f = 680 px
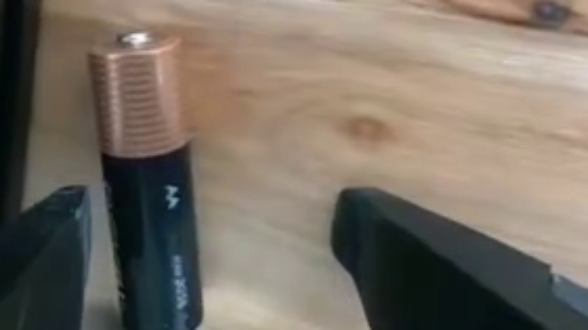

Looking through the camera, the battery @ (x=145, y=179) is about 9.9 centimeters away.
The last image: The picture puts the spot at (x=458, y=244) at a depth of 8.9 centimeters.
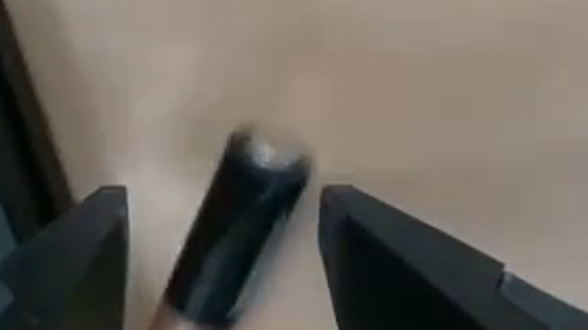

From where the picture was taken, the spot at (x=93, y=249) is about 7.9 centimeters away.
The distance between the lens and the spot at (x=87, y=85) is 11.3 centimeters.
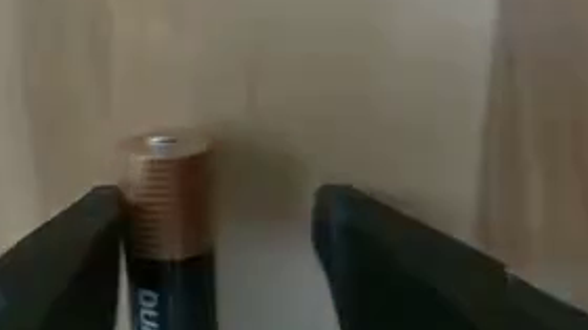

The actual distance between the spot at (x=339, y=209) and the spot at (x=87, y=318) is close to 4.0 centimeters.
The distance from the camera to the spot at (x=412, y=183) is 10.5 centimeters.
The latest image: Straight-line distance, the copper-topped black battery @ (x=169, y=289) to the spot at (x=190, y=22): 3.8 centimeters.
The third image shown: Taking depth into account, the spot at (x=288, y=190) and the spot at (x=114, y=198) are 2.6 centimeters apart.
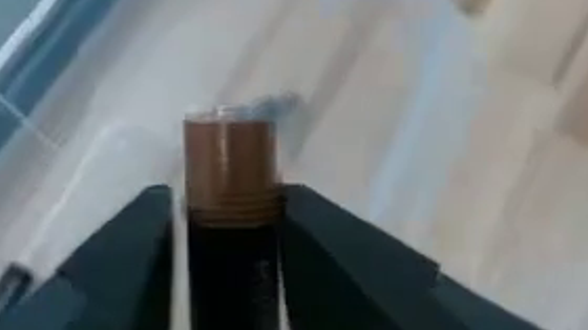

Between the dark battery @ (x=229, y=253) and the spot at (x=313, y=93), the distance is 25.6 centimeters.
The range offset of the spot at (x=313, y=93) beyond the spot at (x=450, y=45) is 15.7 centimeters.
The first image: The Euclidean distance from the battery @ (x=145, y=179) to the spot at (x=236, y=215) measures 1.6 centimeters.
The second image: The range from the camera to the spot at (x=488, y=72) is 10.4 centimeters.
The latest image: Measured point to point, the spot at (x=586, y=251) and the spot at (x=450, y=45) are 15.9 centimeters apart.
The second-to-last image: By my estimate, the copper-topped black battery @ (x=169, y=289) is 9.5 centimeters from the camera.
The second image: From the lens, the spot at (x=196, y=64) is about 10.9 centimeters away.
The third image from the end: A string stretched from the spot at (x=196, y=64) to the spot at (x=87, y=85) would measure 2.0 centimeters.
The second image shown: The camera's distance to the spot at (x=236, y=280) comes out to 11.8 centimeters.
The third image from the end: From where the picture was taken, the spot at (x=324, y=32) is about 10.4 centimeters away.
